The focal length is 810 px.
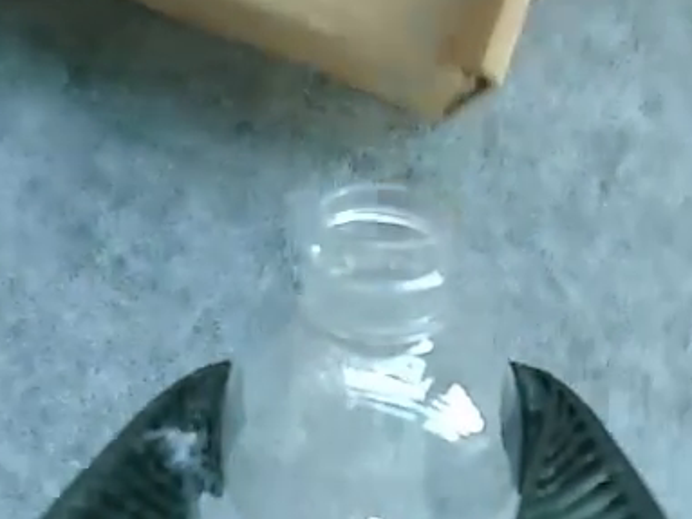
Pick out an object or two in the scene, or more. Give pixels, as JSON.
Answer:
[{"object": "clear open-necked bottle", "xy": [374, 273]}]

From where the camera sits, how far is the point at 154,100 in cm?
20.7

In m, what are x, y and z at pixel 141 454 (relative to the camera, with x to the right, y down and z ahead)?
(-0.025, 0.024, 0.102)

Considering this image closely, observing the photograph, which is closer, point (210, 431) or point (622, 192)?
point (210, 431)

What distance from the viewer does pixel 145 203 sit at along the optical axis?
0.206m

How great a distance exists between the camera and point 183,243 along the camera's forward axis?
8.15 inches

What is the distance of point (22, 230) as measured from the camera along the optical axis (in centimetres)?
20.3

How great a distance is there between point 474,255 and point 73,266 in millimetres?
101

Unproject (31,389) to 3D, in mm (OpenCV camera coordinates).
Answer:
(-75, 31, 202)

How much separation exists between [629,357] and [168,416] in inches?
5.92

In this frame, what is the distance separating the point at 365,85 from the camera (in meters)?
0.208

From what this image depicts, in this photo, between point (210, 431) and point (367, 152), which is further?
point (367, 152)

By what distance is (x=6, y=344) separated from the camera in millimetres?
201

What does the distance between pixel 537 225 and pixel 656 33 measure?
0.065 meters

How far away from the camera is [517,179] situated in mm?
218

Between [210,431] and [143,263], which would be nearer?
[210,431]

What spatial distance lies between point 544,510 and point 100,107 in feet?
0.510

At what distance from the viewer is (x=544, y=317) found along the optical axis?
218 millimetres
